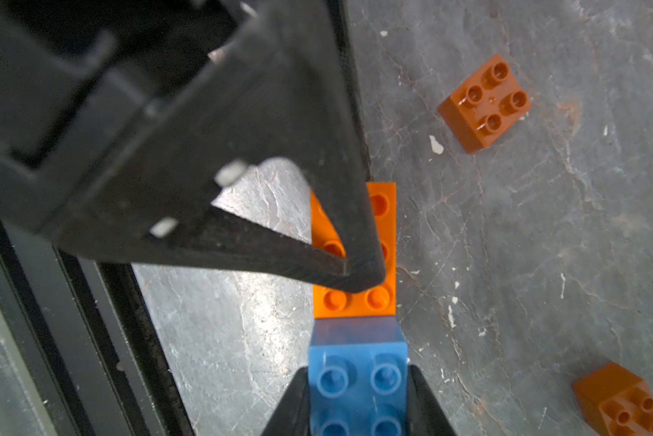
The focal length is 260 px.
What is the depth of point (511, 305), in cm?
16.6
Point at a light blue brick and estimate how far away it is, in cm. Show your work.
Pixel: (357, 347)
Opposite edges: (310, 390), (405, 390)
Span in pixels = 405 - 310 = 95 px
Physical span ≈ 3.0 cm
Distance = focal length * physical span / span in pixels = 260 * 3.0 / 95 = 8.2 cm
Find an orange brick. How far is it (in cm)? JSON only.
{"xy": [489, 101], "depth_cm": 13.4}
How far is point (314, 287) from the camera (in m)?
0.097
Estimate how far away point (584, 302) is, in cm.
16.8
